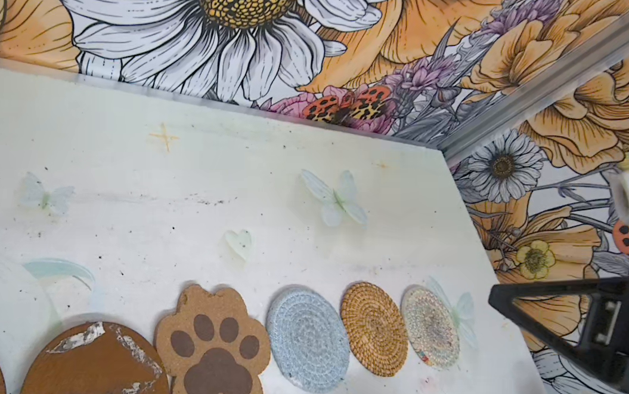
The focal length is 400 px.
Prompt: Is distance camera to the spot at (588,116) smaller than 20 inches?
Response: No.

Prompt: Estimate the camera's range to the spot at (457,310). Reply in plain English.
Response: The spot at (457,310) sits about 25.4 inches away.

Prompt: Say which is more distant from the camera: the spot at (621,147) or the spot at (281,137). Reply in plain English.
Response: Looks like the spot at (621,147).

